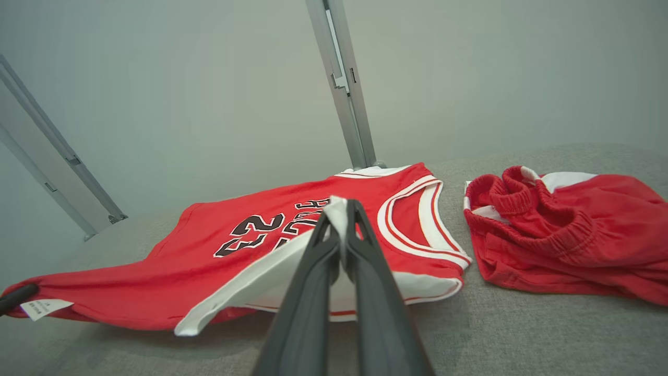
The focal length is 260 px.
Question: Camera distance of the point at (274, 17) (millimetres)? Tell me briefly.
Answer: The point at (274, 17) has a depth from the camera of 529 mm.

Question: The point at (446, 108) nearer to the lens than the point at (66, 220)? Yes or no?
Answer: yes

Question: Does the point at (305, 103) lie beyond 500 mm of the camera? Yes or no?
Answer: yes

